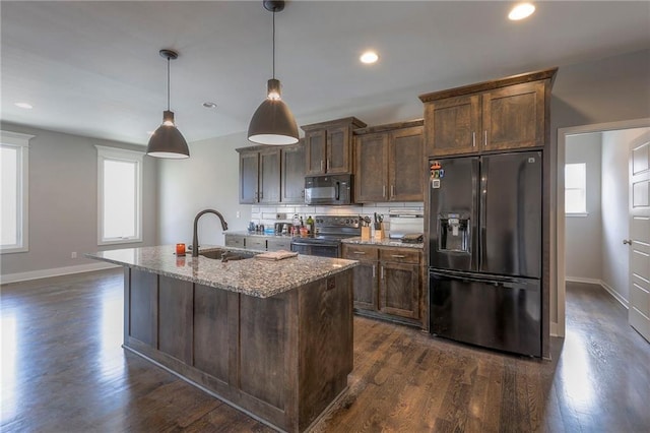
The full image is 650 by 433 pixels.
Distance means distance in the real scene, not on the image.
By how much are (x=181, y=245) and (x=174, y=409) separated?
122 cm

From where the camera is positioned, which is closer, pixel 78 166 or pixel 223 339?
pixel 223 339

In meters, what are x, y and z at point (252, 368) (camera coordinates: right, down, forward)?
(-0.45, 0.95, 1.92)

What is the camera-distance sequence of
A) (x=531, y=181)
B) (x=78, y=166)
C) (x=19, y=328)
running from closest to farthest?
1. (x=531, y=181)
2. (x=19, y=328)
3. (x=78, y=166)

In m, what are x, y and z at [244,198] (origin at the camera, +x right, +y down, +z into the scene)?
(-1.39, -0.31, 5.29)

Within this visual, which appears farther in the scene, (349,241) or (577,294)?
(577,294)

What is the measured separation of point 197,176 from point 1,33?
12.9 ft

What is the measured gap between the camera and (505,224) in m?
2.77

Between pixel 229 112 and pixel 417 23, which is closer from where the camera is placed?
pixel 417 23

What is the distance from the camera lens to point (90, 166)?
6.26m

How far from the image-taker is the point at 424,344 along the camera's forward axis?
3008 mm

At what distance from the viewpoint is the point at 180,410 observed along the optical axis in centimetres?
201

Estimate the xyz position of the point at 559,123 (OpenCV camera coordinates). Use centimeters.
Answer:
(238, -94, 313)

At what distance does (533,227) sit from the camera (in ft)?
8.75

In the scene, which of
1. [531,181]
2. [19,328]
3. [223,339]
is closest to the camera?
[223,339]

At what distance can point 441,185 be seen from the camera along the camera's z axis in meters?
3.06

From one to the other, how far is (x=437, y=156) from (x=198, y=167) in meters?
5.06

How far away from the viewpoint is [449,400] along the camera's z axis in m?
2.11

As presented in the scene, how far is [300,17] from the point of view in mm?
2326

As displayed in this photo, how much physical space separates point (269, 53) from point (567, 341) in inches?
158

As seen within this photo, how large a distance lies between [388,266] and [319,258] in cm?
129

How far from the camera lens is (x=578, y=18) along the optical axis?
2.34 meters

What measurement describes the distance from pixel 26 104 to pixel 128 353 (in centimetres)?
400
